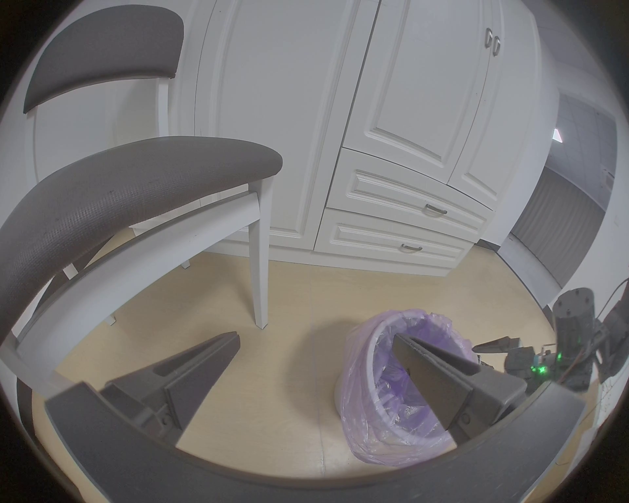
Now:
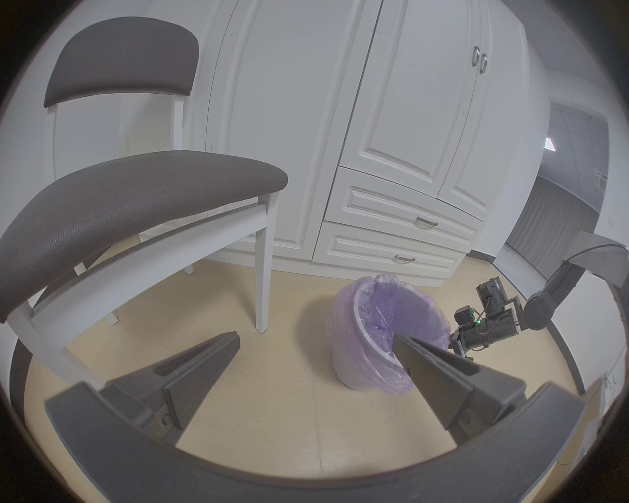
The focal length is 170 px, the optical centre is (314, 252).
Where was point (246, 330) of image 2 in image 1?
[246, 326]
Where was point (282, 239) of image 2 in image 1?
[282, 228]
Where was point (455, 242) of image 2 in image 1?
[463, 231]
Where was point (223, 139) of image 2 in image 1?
[213, 121]
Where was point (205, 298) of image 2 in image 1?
[202, 293]
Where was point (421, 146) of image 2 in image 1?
[431, 128]
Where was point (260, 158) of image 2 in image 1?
[255, 141]
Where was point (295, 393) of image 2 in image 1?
[297, 392]
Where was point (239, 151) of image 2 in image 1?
[232, 133]
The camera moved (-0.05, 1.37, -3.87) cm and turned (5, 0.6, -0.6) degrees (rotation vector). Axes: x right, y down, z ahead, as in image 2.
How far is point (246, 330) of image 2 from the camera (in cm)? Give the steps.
In image 1: (246, 326)
Lens distortion: too large to triangulate
Estimated depth ≈ 45.5 cm
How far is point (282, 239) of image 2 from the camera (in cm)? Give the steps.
In image 1: (282, 228)
Lens distortion: small
With the camera's turn undone = (282, 228) rotated by (-5, -0.6, 0.6) degrees = (281, 243)
Parallax in y = 243 − 239 = 4 px, too small to triangulate
Estimated depth ≈ 60.6 cm
